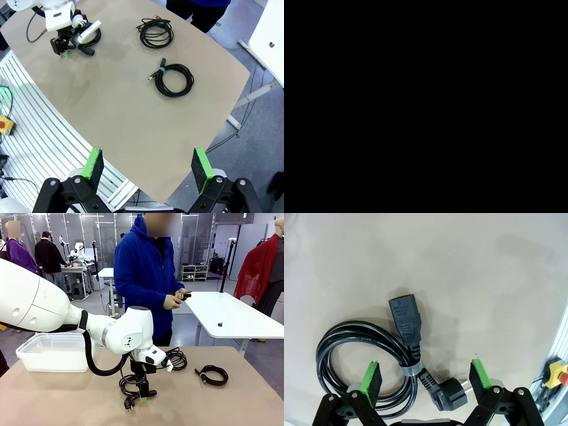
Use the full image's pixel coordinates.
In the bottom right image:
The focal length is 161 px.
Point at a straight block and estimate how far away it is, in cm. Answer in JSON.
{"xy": [404, 321], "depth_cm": 13.7}
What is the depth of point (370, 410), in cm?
7.8
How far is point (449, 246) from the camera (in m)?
0.133
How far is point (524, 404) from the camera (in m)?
0.076
